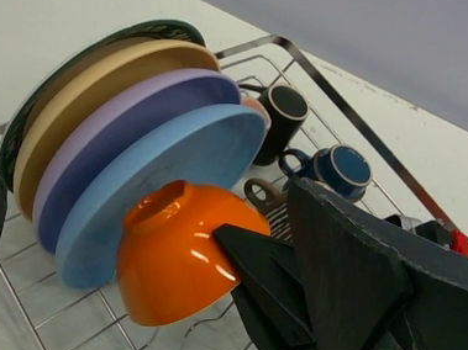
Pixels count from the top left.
is the orange bowl located at (175, 271) on the gripper's right side

yes

Determine the left-right offset of the blue-lined mug located at (340, 166) from the fingertips.

right by 18.0 centimetres

Horizontally speaking, is the black mug located at (282, 101) right of the tool tip?

yes

How far should the end effector advance along its axis to be level with the orange bowl located at (175, 271)?

about 5.5 centimetres

Estimate the distance between the fingertips and the yellow plate located at (140, 62).

about 18.4 centimetres

how far sideways is the lavender plate located at (158, 99) from the tool tip

right by 0.3 centimetres

Looking down the gripper's axis, how far ahead of the tips is the lavender plate located at (158, 99)?

about 14.4 centimetres

